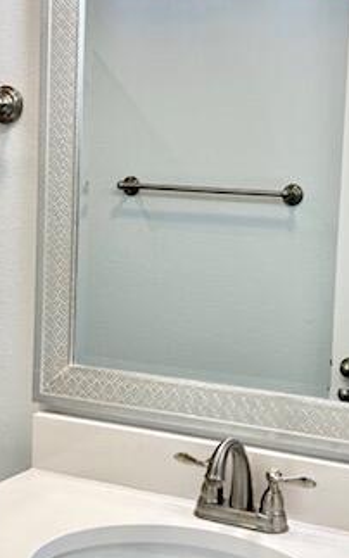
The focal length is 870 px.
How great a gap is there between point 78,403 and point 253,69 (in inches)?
22.9

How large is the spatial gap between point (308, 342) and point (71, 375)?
390 mm

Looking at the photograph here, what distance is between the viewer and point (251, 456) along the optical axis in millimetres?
1261

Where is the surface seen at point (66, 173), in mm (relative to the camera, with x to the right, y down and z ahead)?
(-171, -167, 1381)

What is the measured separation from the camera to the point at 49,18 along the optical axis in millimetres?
1370

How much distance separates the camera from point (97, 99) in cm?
136

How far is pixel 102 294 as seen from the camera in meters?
1.39

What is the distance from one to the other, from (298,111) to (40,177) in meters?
0.42

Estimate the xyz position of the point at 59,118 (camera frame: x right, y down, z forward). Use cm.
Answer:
(-18, -25, 137)

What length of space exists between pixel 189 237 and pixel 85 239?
6.9 inches

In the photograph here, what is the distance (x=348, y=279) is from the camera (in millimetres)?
1226

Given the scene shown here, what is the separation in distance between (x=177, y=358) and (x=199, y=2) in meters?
0.53

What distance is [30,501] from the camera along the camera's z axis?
126 centimetres

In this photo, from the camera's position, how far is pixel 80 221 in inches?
54.5

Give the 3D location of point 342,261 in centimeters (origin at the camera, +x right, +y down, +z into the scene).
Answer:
(23, -2, 123)

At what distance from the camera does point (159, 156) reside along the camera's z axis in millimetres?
1335

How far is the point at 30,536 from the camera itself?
1137 millimetres

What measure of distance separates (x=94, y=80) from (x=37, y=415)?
0.54m
